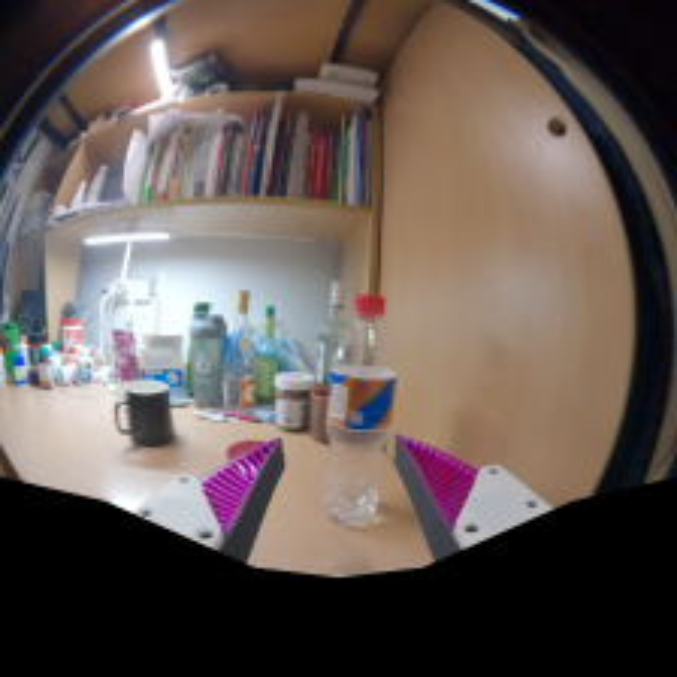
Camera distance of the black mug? ~32.9 cm.
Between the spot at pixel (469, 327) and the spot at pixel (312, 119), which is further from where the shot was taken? The spot at pixel (312, 119).
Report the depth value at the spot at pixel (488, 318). ~23.9 cm.
